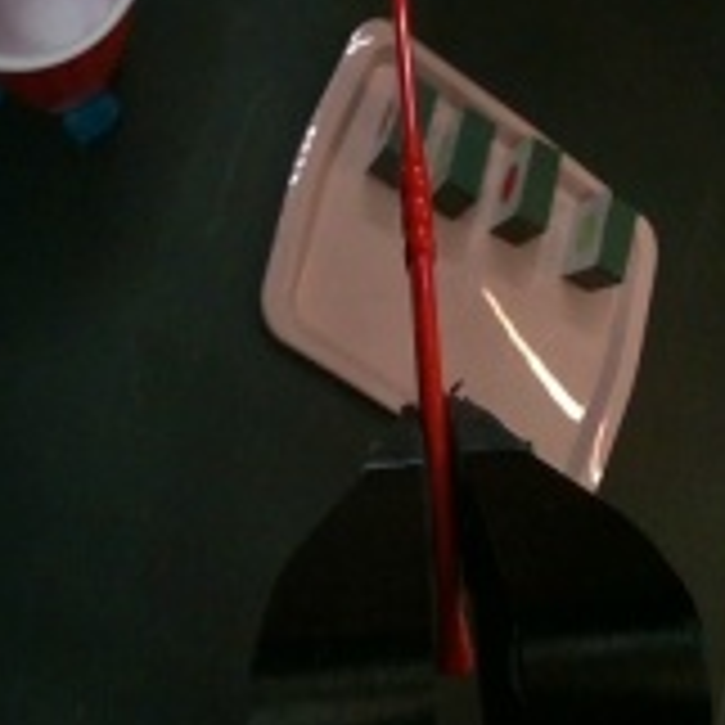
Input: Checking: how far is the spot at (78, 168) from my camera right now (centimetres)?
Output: About 35.7 centimetres.
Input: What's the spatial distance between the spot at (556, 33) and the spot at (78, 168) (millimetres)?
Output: About 275 millimetres.
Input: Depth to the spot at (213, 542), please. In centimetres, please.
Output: About 36.7 centimetres.
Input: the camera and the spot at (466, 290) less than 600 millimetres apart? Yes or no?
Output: Yes.
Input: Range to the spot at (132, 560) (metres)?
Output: About 0.359 metres.
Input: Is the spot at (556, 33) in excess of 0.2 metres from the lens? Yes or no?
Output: Yes.
